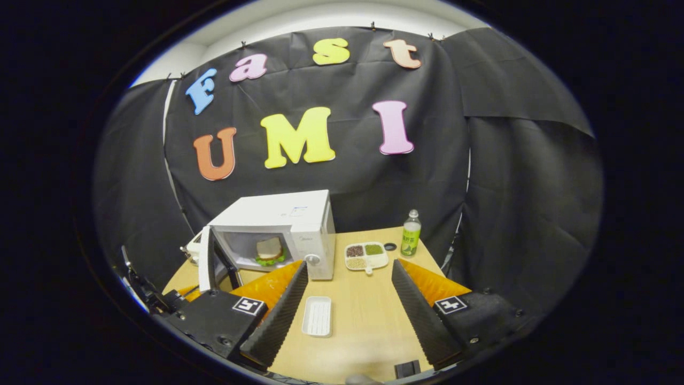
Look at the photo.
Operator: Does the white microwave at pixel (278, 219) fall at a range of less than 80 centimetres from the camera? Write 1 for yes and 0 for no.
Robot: 1
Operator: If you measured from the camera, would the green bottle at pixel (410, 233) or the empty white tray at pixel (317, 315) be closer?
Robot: The empty white tray.
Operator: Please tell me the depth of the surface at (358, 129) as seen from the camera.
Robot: Estimated at 76 centimetres.
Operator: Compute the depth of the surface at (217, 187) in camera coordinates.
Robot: That's 83 centimetres.
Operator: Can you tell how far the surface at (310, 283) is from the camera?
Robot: The surface at (310, 283) sits about 51 centimetres away.
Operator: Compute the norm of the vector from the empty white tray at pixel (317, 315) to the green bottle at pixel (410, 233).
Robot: That's roughly 43 centimetres.
